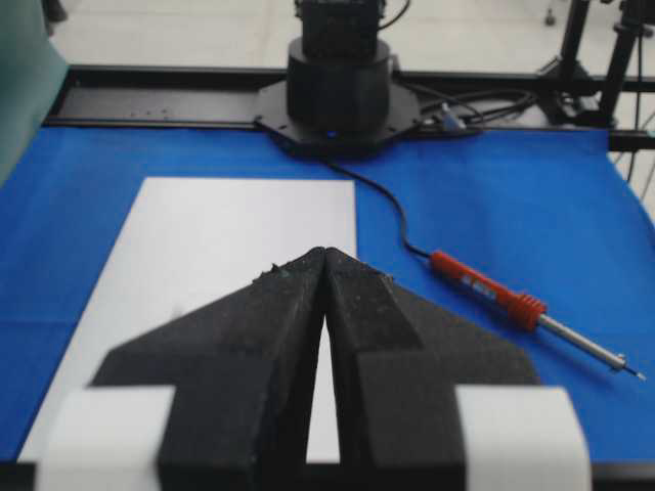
The point at (581, 311) — depth? Answer: 50.5 cm.
How far would I have to move to get from the soldering iron at (492, 292) to the point at (397, 458) in a straight line? Answer: 45.5 cm.
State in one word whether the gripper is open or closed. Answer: Closed
Tell me the distance between the camera and the soldering iron at (492, 292). Answer: 49.9 cm.
Report the depth value at the point at (18, 215). Answer: 61.6 cm.
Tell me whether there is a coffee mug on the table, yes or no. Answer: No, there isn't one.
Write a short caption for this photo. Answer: A robot gripper hovers over a blue-covered table holding a white sheet and a red-handled soldering iron.
